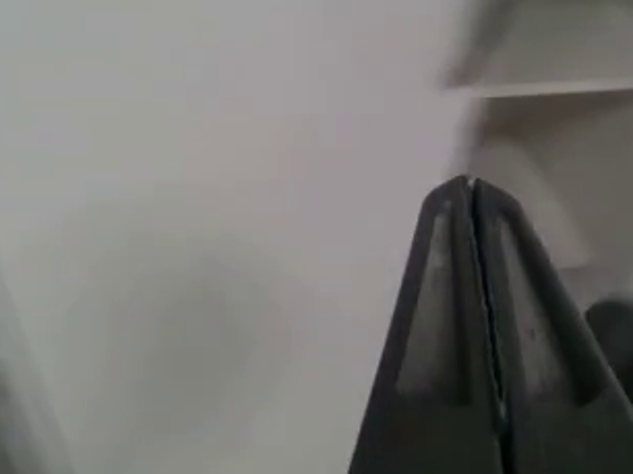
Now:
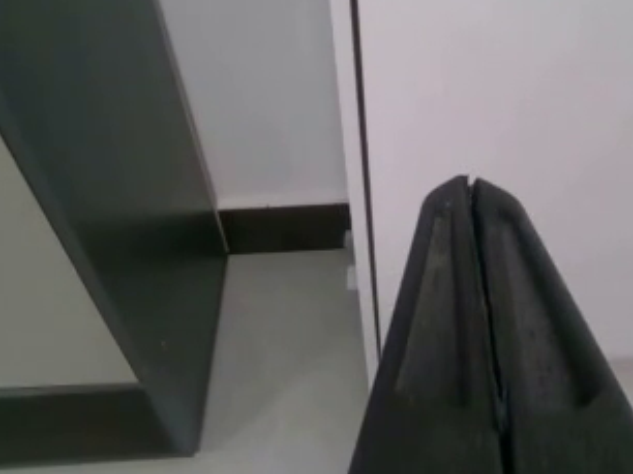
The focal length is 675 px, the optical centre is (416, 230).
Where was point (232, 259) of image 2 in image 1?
out of view
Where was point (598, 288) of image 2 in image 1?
out of view
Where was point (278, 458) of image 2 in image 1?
out of view
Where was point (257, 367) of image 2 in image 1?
out of view
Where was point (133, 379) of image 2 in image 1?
out of view
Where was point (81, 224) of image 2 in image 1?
out of view
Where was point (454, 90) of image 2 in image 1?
out of view
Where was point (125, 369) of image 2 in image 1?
out of view
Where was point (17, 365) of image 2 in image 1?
out of view
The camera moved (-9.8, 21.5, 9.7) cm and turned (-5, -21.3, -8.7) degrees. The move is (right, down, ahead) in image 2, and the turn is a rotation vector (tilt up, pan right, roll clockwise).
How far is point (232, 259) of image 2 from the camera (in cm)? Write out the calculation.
Match in image 1: out of view, so can't triangulate
Depth: about 61.4 cm
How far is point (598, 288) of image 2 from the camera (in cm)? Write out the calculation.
Match in image 1: out of view, so can't triangulate
Depth: about 37.5 cm
